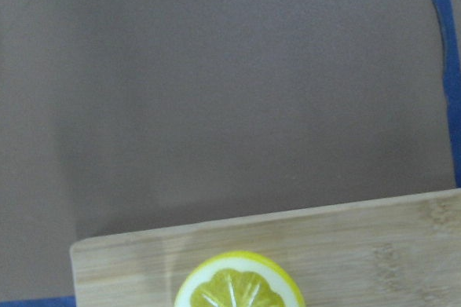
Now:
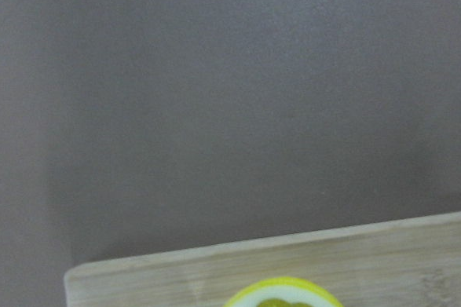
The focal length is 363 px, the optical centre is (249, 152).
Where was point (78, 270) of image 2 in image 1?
[81, 243]
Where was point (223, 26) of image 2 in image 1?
[207, 30]
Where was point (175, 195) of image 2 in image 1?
[165, 179]
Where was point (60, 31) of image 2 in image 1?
[62, 35]
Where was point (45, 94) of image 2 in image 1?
[50, 91]
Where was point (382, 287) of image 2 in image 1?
[339, 259]
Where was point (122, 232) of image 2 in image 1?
[119, 211]
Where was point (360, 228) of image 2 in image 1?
[322, 208]
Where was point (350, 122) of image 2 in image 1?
[318, 115]
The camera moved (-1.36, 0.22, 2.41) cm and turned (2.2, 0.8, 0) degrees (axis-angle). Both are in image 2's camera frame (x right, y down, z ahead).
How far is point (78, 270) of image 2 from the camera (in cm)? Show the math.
Same point in image 1: (81, 243)
Lens distortion: small
Corrected for the turn = (81, 243) rotated by (-2.2, -0.8, 0) degrees = (73, 259)
Shift in y = 259 − 270 = -11 px
Pixels from centre = 259 − 152 = 107 px
Depth = (focal length × move down − pixels from centre × move ahead) ÷ shift = (363 × 0.22 − 107 × 2.41) ÷ (-11) = (79.86 − 257.87) ÷ (-11) = -178.01 ÷ (-11) = 16.2 cm
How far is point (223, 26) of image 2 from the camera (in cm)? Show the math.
Same point in image 1: (207, 30)
Lens distortion: small
Corrected for the turn = (207, 30) rotated by (-2.2, -0.8, 0) degrees = (202, 45)
Shift in x = 202 − 223 = -21 px
Pixels from centre = 202 − 249 = -47 px
Depth = (focal length × move right − pixels from centre × move ahead) ÷ shift = (363 × (-1.36) − (-47) × 2.41) ÷ (-21) = (-493.68 − (-113.27)) ÷ (-21) = -380.41 ÷ (-21) = 18.1 cm
